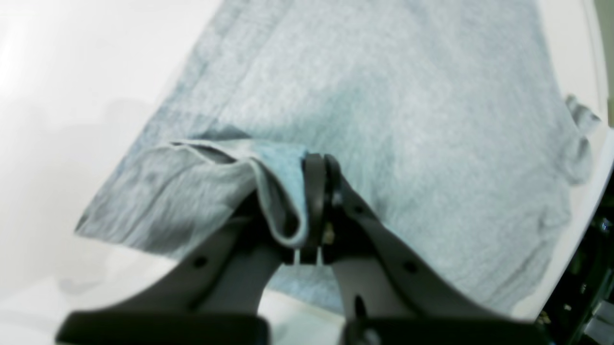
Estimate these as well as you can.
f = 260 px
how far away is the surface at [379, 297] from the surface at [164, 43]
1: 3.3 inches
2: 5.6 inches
2: 5.6 inches

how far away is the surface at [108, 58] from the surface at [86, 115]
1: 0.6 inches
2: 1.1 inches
2: 1.1 inches

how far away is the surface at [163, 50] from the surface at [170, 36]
0.3 inches

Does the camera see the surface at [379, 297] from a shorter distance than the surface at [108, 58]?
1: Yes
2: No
1: Yes

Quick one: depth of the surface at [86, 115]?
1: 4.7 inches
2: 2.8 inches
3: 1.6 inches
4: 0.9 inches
1: 4.7 inches

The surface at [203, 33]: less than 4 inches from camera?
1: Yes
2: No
2: No

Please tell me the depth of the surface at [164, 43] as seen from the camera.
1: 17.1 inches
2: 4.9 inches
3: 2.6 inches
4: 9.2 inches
2: 4.9 inches

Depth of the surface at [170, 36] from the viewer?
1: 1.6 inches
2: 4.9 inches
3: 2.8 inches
2: 4.9 inches

